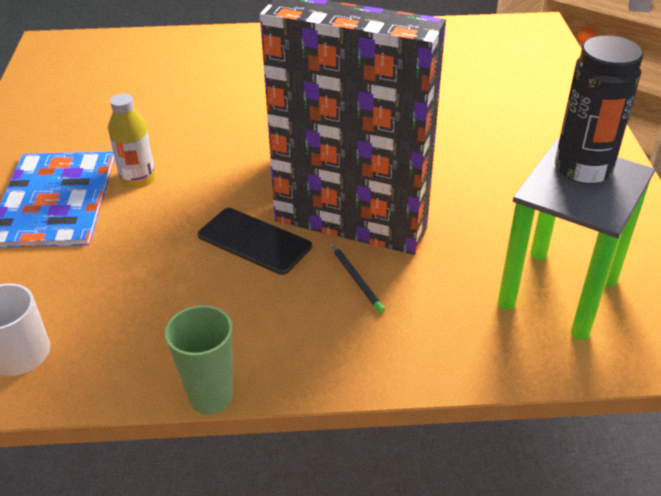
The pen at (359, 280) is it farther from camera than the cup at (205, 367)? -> yes
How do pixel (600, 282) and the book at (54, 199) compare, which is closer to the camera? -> pixel (600, 282)
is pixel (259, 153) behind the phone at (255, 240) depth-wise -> yes
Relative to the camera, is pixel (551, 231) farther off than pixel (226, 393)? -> yes
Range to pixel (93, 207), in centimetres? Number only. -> 111.2
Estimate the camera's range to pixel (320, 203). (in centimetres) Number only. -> 104.7
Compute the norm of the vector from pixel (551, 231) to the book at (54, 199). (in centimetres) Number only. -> 68.1
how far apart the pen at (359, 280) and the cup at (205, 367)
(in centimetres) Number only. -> 27.0
